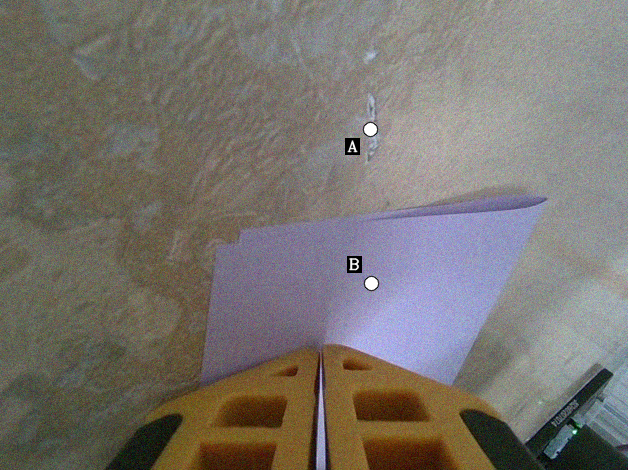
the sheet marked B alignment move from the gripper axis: right 0.01 m, up 0.02 m
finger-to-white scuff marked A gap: 0.05 m
